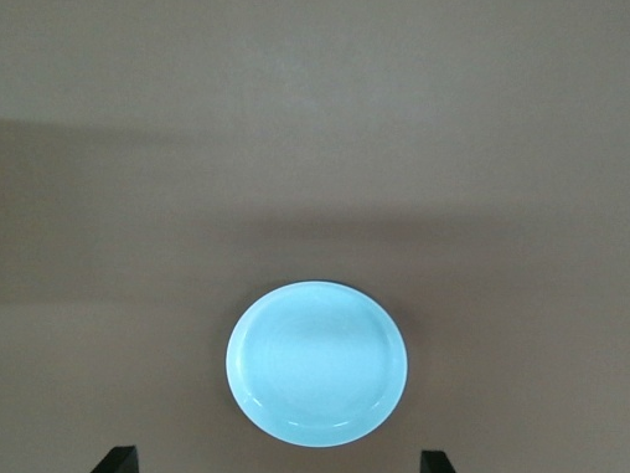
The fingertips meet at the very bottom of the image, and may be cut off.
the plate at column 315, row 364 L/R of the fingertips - right
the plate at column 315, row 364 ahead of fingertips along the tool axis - 13 in
